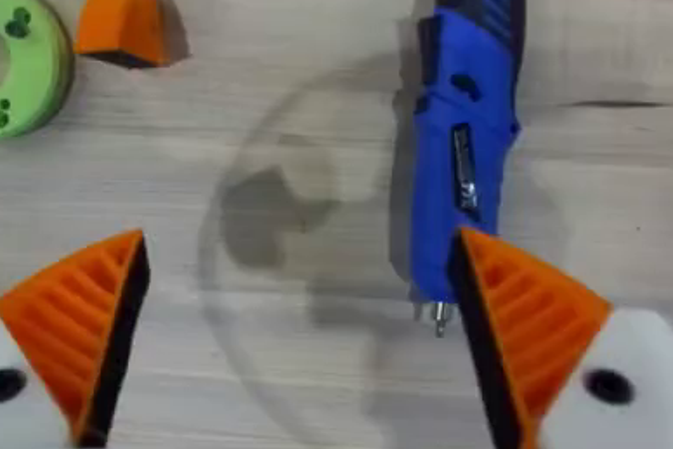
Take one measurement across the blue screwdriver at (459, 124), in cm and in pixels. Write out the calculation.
Physical size ≈ 5.4 cm
Opposite edges: (414, 123), (518, 127)
Apparent size = sqrt((518 - 414)^2 + (127 - 123)^2) = 104 px
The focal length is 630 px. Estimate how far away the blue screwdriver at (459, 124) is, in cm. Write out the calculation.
Depth = focal length * physical size / apparent size = 630 * 5.4 / 104 = 32.7 cm
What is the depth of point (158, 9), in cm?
35.8
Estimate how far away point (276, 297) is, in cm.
38.1
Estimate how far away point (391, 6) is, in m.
0.35
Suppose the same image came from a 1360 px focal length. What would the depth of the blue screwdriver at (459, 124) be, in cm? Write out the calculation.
Depth = focal length * physical size / apparent size = 1360 * 5.4 / 104 = 70.6 cm
